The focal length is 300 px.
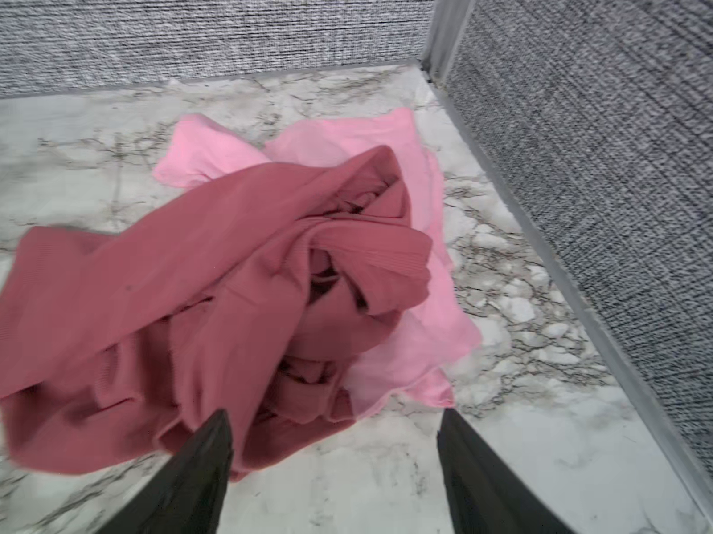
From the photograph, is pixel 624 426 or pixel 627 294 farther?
pixel 627 294

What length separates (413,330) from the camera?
20.2cm

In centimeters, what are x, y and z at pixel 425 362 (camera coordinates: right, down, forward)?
(4.3, 5.6, 19.4)

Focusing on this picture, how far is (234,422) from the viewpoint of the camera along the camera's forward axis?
0.441 ft

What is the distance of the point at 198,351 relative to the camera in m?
0.14

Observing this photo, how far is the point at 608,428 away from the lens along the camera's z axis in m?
0.24

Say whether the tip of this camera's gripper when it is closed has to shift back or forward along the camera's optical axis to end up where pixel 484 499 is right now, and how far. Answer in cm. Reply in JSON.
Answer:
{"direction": "back", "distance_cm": 2.5}

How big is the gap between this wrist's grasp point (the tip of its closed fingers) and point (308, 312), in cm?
7.0

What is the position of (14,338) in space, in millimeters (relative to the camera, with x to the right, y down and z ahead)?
(-218, 43, 179)

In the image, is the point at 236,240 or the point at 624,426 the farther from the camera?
the point at 624,426

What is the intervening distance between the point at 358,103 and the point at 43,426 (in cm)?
39.0

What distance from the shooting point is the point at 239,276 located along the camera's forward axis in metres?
0.15

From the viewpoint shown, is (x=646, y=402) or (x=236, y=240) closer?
(x=236, y=240)

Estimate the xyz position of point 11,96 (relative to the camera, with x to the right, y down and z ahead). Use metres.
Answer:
(-0.394, -0.183, 0.311)

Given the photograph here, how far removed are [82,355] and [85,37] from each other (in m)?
0.36

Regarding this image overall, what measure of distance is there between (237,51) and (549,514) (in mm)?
488

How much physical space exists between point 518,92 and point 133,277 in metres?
0.43

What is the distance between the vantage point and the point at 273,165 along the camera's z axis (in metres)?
0.19

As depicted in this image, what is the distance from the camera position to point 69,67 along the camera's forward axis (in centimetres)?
33.3

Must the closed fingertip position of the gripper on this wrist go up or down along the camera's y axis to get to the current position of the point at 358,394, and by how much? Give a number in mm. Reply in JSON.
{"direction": "down", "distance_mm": 27}

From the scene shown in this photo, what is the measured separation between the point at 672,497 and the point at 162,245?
386mm

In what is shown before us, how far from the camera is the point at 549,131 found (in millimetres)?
340

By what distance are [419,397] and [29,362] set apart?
24.5 centimetres

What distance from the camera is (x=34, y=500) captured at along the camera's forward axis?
6.76 inches

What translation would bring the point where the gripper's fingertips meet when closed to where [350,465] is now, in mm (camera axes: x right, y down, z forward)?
(2, 76, 108)

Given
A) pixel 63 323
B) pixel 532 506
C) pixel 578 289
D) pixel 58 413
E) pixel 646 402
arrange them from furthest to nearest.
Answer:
pixel 578 289, pixel 646 402, pixel 63 323, pixel 58 413, pixel 532 506

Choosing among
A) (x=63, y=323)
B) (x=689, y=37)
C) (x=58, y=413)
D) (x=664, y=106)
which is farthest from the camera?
(x=664, y=106)
